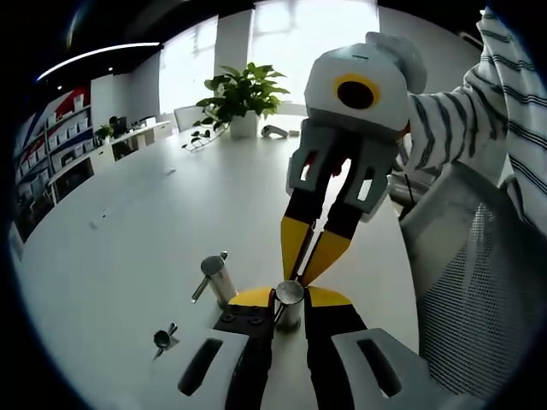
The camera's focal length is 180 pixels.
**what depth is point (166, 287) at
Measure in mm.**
around 163 mm

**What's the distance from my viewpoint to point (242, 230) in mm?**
around 258 mm

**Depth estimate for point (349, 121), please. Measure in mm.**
around 114 mm

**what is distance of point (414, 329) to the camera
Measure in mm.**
around 124 mm

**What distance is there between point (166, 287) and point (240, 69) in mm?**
around 2839 mm

